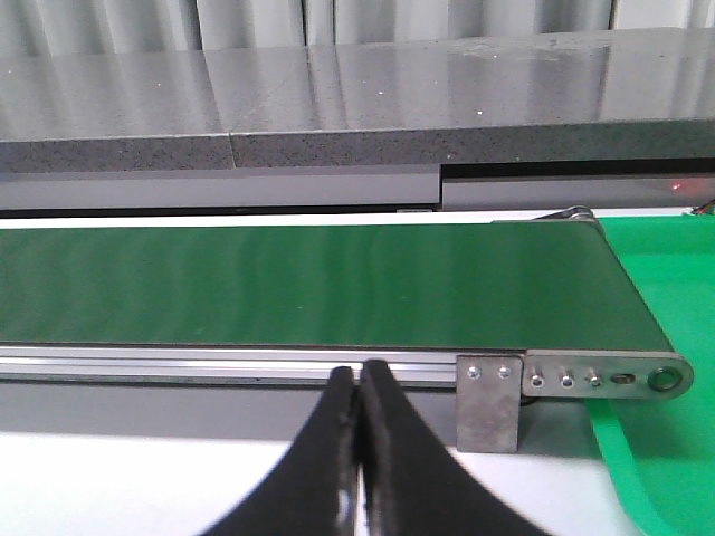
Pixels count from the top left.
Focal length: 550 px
Input: gripper right or left of the bolted metal end bracket?
Output: Left
Input: Determine whether the gripper lies to the right or left of the green tray near (x=656, y=443) in image coordinates.
Output: Left
